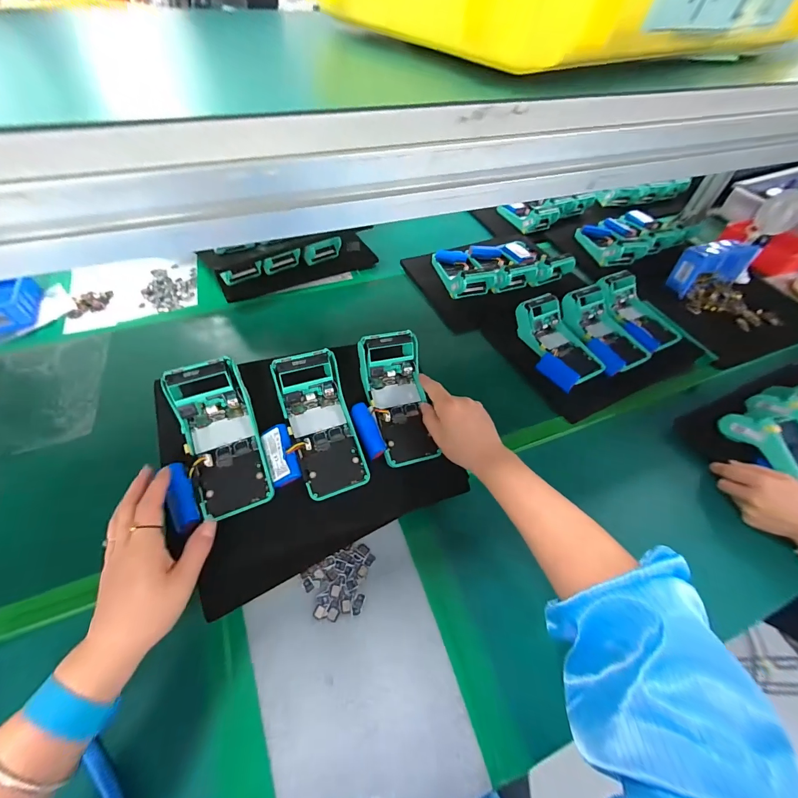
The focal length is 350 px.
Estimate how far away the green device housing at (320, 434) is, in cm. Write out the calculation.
Edges: (297, 355), (339, 494)
Real size ≈ 17.2 cm
Apparent size = √((339 - 297)² + (494 - 355)²) = 145 px
Depth = focal length · real size / apparent size = 350 · 17.2 / 145 = 41.5 cm
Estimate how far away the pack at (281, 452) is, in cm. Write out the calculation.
Edges: (272, 427), (288, 484)
Real size ≈ 6.8 cm
Apparent size = √((288 - 272)² + (484 - 427)²) = 59 px
Depth = focal length · real size / apparent size = 350 · 6.8 / 59 = 40.3 cm
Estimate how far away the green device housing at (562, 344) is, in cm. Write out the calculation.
Edges: (524, 301), (581, 383)
Real size ≈ 17.4 cm
Apparent size = √((581 - 524)² + (383 - 301)²) = 100 px
Depth = focal length · real size / apparent size = 350 · 17.4 / 100 = 60.9 cm
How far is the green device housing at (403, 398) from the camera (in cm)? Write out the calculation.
Edges: (383, 333), (409, 465)
Real size ≈ 17.9 cm
Apparent size = √((409 - 383)² + (465 - 333)²) = 135 px
Depth = focal length · real size / apparent size = 350 · 17.9 / 135 = 46.4 cm
